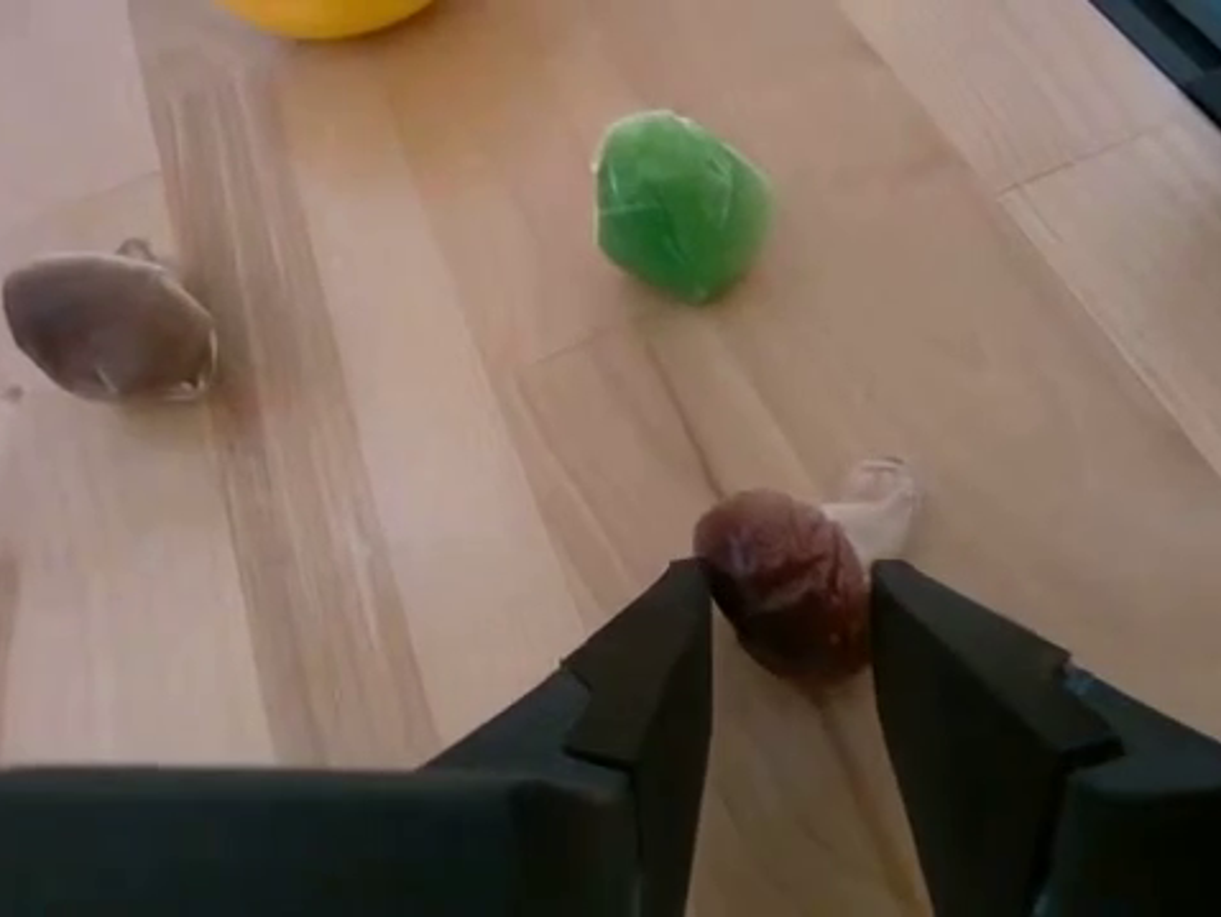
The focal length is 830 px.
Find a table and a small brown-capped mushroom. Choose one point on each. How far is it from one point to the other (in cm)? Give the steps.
Table: at (404, 588), depth: about 12.5 cm
Small brown-capped mushroom: at (785, 586), depth: about 10.2 cm
Difference across the image: about 5.6 cm
Depth difference = 12.5 - 10.2 = 2.3 cm
Distance = sqrt(difference across the image^2 + depth difference^2) = sqrt(5.6^2 + 2.3^2) = 6.1 cm
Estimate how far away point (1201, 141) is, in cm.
15.0
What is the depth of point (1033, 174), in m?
0.150
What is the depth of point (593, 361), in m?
0.140
